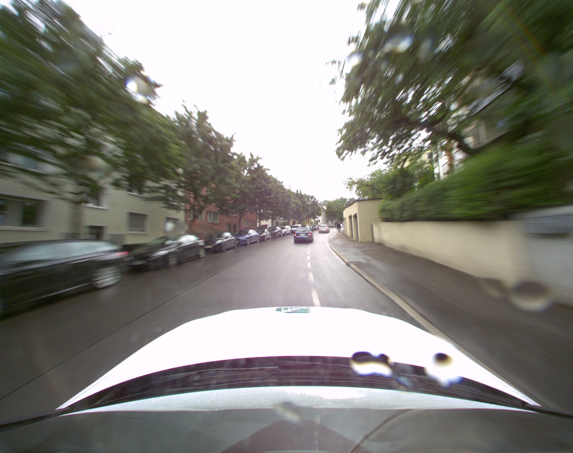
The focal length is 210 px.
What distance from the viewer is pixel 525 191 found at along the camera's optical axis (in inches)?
152

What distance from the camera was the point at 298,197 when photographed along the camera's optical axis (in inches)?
2134

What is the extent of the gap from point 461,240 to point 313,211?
56251 mm

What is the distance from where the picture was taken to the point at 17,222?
9.72 m

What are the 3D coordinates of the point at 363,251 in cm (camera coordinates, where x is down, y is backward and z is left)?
(134, -1089, -372)

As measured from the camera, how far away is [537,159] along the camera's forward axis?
12.8ft

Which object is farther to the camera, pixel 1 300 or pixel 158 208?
pixel 158 208

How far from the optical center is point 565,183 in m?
3.98

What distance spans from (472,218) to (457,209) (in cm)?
72

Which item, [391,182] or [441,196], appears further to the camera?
[391,182]

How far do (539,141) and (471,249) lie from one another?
2.52 m

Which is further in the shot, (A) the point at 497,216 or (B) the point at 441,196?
(B) the point at 441,196

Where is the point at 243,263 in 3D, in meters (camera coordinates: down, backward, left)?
(1.60, -9.17, 2.03)

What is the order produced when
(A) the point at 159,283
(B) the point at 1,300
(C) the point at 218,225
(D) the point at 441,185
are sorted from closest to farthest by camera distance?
(B) the point at 1,300 < (D) the point at 441,185 < (A) the point at 159,283 < (C) the point at 218,225

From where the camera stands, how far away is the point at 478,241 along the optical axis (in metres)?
5.10

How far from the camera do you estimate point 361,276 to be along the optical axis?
626 centimetres

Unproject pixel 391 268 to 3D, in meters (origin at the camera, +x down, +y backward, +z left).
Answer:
(1.31, -6.51, -3.06)

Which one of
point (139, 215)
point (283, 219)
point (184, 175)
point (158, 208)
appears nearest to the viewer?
point (184, 175)

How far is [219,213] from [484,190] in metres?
21.8

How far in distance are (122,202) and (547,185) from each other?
64.0 ft

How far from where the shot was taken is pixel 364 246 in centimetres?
1270

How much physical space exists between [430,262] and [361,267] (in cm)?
228

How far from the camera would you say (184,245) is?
10288 mm
